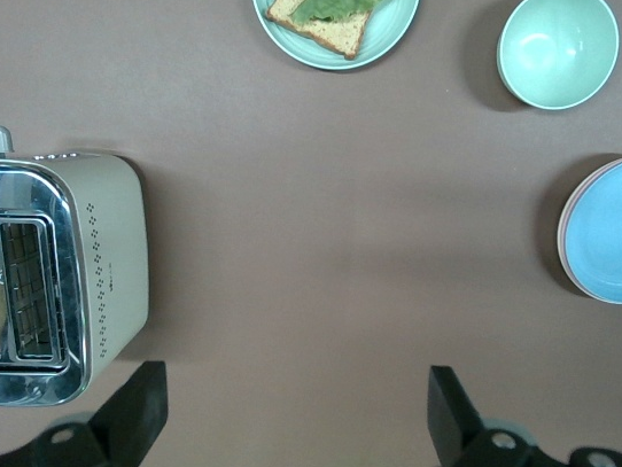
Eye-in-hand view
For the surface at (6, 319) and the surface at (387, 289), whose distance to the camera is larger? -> The surface at (387, 289).
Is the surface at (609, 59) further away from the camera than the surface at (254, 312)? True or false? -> False.
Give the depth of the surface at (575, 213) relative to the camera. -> 55.8 centimetres.
